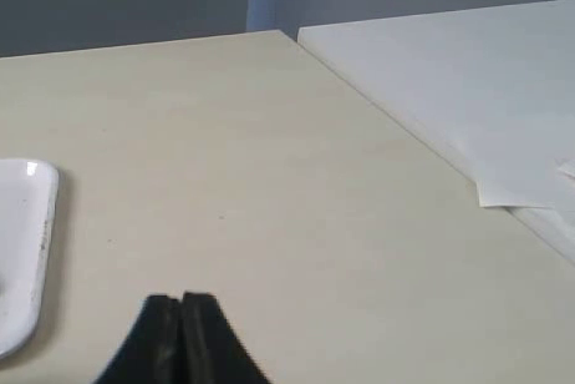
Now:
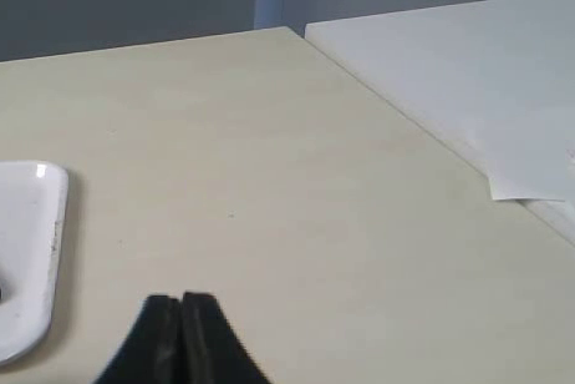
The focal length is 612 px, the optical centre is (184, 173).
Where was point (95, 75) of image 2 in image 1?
[87, 74]
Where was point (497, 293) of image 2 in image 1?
[484, 299]
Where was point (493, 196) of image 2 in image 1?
[481, 202]
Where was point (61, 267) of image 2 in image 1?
[50, 266]
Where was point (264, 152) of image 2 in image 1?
[255, 155]
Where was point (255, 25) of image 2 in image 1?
[248, 28]
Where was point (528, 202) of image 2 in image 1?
[515, 209]
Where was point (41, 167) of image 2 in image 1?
[32, 165]
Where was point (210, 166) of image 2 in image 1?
[202, 167]
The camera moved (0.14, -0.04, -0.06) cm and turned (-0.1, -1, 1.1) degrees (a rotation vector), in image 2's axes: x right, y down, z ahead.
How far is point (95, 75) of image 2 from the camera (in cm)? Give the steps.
In image 1: (87, 74)
Lens distortion: small
Corrected for the turn = (87, 74) rotated by (0.1, 1, -1.1) degrees = (96, 75)
Parallax in x = 96 - 95 = 1 px, too small to triangulate
Estimated depth: about 62.2 cm
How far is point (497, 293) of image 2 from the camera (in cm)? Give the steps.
In image 1: (484, 299)
Lens distortion: small
Corrected for the turn = (484, 299) rotated by (0.1, 1, -1.1) degrees = (500, 293)
Parallax in x = 500 - 497 = 3 px, too small to triangulate
Estimated depth: about 36.6 cm
